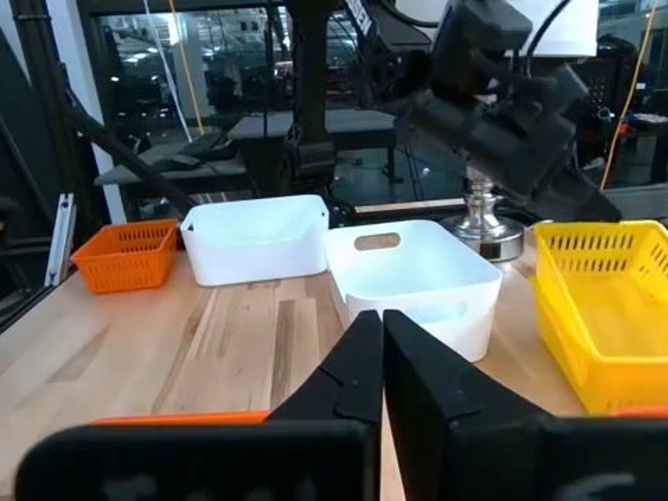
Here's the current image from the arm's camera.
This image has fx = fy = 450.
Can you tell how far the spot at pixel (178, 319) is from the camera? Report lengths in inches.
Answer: I'd estimate 21.2 in.
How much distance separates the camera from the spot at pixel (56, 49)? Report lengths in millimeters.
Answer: Close to 705 mm.
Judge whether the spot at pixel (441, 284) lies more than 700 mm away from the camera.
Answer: no
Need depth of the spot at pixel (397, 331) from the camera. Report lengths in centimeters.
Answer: It's roughly 9.0 cm from the lens.
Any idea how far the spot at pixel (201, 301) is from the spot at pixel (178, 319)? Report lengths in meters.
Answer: Roughly 0.050 m in a straight line.
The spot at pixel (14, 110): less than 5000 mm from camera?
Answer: yes
